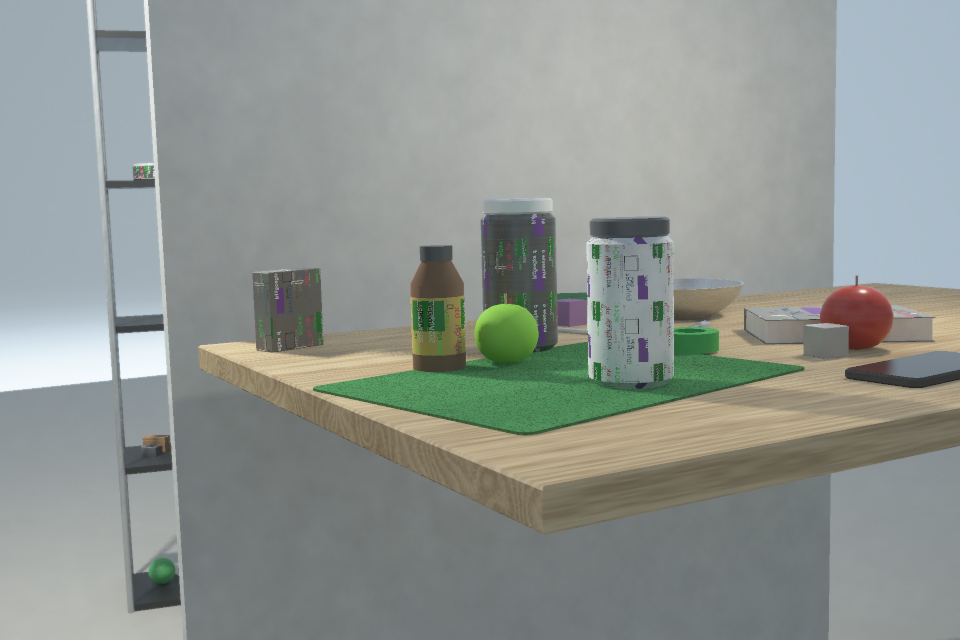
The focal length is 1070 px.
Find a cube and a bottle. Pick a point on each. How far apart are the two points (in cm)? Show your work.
Cube: pixel (826, 340), depth ≈ 99.4 cm
Bottle: pixel (437, 312), depth ≈ 95.9 cm
Gap across the image ≈ 36.2 cm
Depth gap = 99.4 - 95.9 = 3.5 cm
Total distance = √(gap across the image² + depth gap²) = √(36.2² + 3.5²) = 36.4 cm
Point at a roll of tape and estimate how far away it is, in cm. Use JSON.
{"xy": [695, 340], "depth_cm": 103.0}
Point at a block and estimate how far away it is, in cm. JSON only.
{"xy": [572, 312], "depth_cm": 128.0}
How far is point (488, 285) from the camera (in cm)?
107.0
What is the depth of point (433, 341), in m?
0.962
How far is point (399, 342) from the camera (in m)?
1.183
